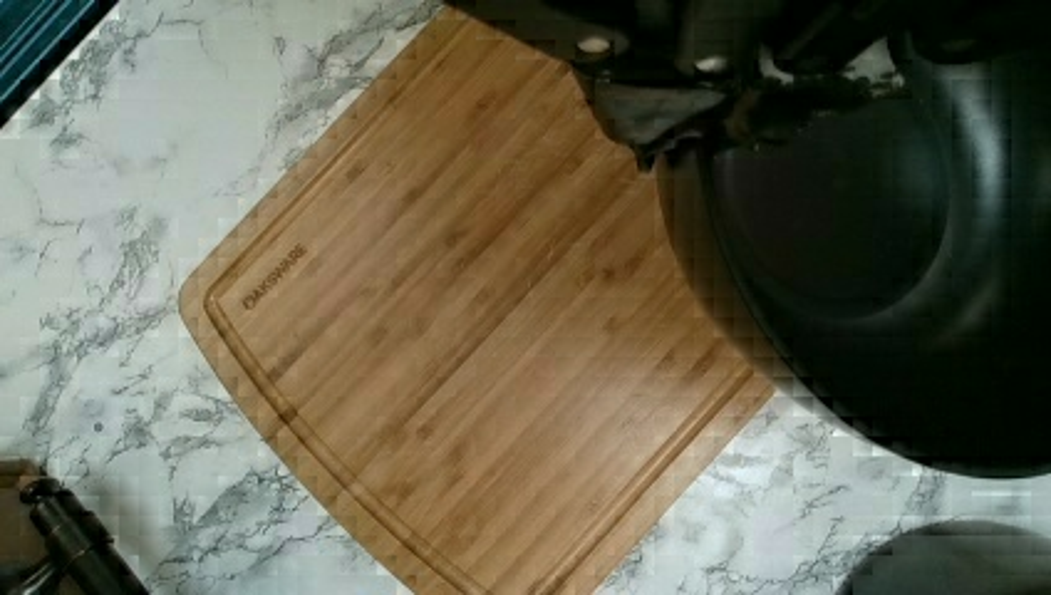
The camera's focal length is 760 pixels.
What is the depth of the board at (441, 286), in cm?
44.6
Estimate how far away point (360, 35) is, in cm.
49.4
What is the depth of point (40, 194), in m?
0.510
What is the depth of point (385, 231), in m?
0.453
